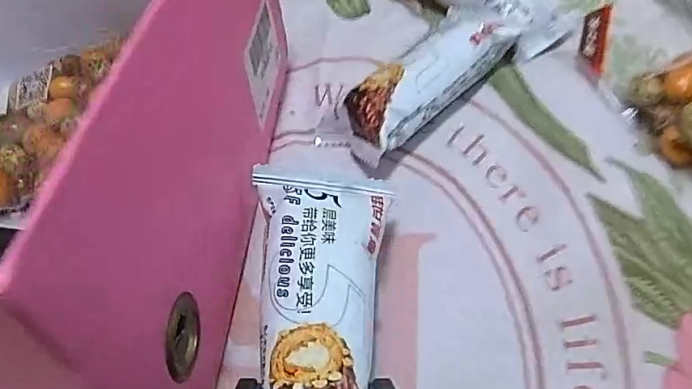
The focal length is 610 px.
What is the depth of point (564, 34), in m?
0.275
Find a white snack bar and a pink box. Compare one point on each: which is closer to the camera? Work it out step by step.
White snack bar: at (326, 225), depth ~ 17.3 cm
Pink box: at (141, 214), depth ~ 14.3 cm
Comparison: 14.3 < 17.3
Answer: pink box
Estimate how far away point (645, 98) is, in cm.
22.9
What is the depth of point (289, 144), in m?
0.260
